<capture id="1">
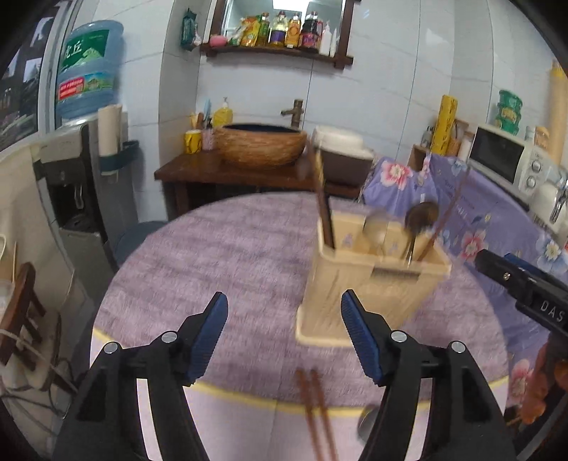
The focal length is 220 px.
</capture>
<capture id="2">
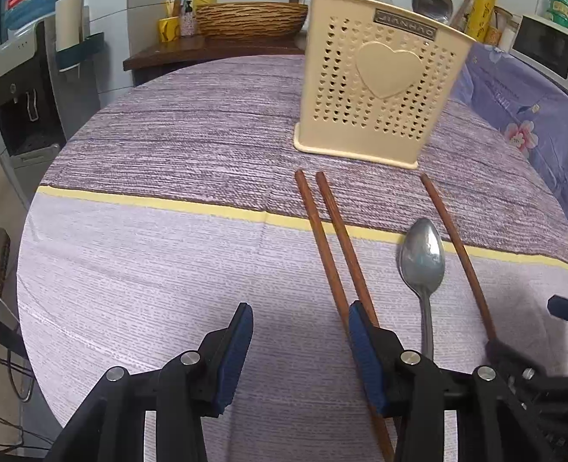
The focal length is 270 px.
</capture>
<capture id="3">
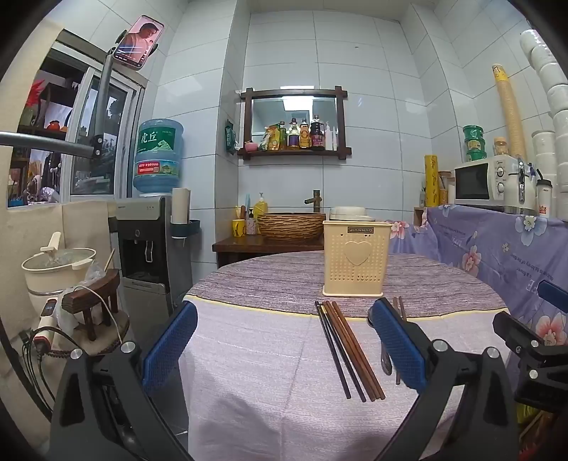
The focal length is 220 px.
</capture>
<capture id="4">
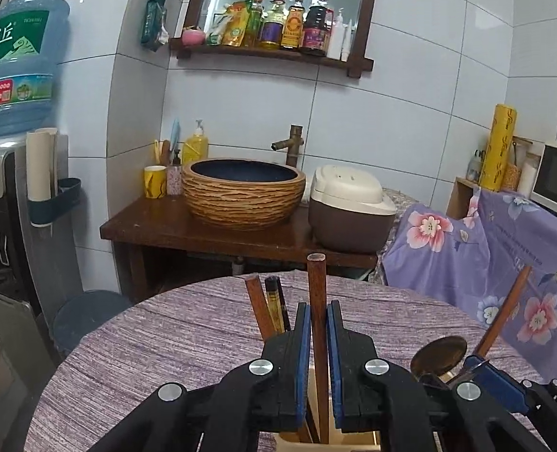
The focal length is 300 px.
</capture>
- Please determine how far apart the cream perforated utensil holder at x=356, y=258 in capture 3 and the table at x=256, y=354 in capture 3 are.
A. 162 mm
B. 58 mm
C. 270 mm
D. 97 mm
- C.
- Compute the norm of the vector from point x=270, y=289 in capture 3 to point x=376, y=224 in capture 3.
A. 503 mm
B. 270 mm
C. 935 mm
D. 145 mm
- B.
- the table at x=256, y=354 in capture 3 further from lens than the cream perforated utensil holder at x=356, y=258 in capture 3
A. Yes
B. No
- B.
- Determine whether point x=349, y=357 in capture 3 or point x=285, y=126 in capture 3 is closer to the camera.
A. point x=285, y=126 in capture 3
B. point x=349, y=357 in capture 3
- B.
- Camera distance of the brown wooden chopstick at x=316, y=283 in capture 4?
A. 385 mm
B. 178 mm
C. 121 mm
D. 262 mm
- C.
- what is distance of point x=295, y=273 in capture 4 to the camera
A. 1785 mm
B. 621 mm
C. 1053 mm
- B.
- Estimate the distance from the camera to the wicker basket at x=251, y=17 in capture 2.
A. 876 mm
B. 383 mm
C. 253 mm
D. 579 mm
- D.
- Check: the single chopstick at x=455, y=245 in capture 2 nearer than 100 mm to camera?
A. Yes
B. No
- B.
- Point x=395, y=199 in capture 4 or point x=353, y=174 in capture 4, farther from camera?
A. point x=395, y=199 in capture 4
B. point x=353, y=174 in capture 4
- A.
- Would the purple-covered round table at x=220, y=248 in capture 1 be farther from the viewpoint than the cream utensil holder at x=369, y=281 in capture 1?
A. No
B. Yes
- B.
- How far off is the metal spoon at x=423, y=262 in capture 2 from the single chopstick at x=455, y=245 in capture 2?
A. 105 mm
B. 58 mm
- B.
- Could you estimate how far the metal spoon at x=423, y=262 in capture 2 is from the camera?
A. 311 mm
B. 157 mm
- B.
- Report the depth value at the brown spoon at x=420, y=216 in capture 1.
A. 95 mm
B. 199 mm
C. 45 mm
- B.
